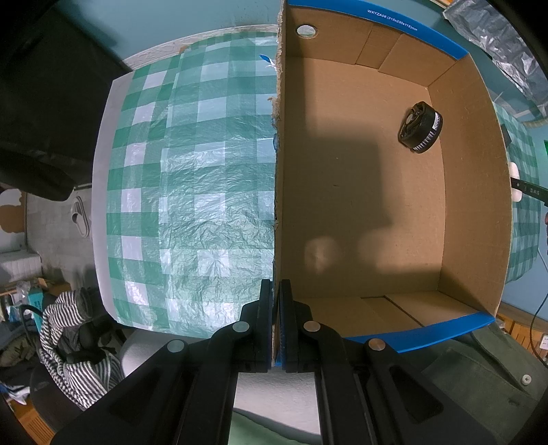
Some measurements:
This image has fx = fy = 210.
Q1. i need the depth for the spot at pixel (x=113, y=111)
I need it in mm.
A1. around 206 mm

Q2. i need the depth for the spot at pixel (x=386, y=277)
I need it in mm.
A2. around 209 mm

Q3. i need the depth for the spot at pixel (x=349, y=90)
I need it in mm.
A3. around 198 mm

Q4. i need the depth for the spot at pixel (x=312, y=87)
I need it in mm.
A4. around 199 mm

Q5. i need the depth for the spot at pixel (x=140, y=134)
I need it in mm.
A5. around 209 mm

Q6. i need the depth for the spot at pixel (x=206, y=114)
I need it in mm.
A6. around 206 mm

